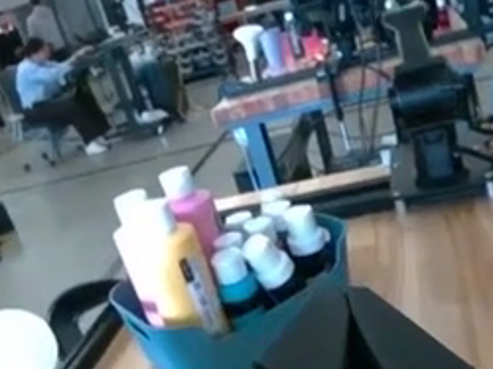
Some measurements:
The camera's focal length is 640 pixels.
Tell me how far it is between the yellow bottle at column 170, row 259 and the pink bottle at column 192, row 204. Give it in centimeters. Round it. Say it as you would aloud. eight centimetres
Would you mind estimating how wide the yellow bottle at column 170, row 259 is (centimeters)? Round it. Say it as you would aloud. five centimetres
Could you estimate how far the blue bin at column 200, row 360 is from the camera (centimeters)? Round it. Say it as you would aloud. fifty centimetres
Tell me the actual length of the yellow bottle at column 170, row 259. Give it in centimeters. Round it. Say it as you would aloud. eleven centimetres
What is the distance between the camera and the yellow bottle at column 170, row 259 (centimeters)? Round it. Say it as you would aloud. forty-nine centimetres
